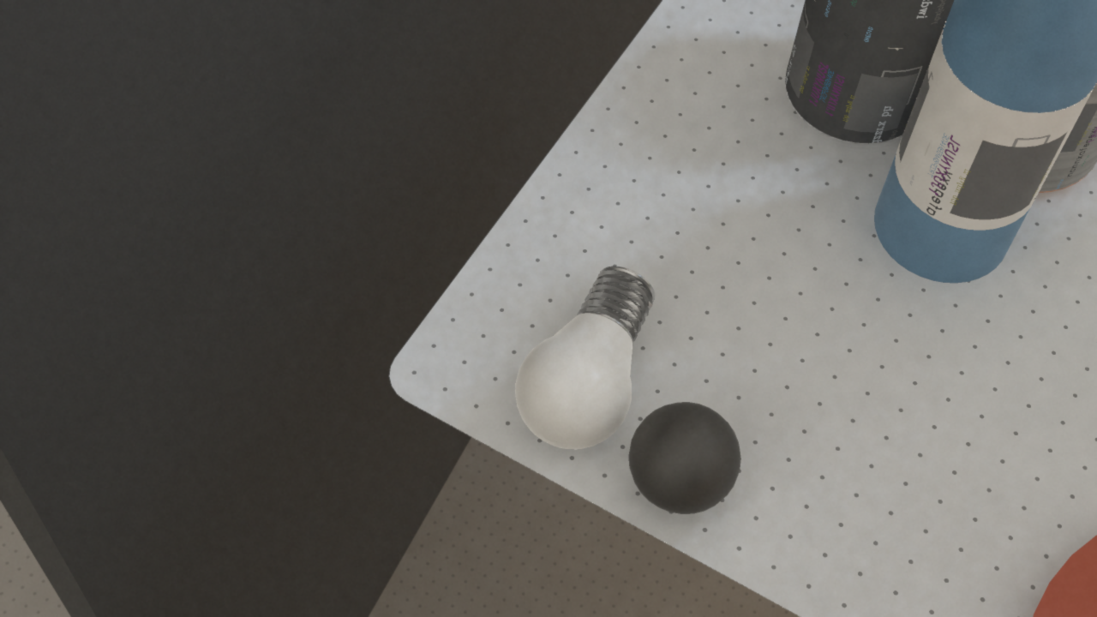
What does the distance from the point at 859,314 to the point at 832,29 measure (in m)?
0.121

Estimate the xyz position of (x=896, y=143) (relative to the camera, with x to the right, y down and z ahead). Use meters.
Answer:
(0.159, -0.075, 0.702)

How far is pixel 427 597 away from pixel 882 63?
2.294ft

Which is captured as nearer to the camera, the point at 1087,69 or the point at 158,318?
the point at 1087,69

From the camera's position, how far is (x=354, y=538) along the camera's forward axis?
3.519 ft

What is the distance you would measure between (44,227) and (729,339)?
277 mm

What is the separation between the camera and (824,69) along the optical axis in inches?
26.35

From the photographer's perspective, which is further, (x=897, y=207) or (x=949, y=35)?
(x=897, y=207)

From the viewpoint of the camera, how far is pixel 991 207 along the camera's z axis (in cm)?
61.6

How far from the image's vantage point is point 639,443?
578 millimetres

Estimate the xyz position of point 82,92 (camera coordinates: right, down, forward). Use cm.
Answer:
(-15.6, -7.3, 51.6)

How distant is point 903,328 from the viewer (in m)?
0.649

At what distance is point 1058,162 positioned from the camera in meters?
0.667

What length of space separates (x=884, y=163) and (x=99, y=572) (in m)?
0.398

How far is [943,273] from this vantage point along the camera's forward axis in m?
0.657

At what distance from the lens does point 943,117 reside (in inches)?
23.28

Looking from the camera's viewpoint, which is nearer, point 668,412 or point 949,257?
point 668,412
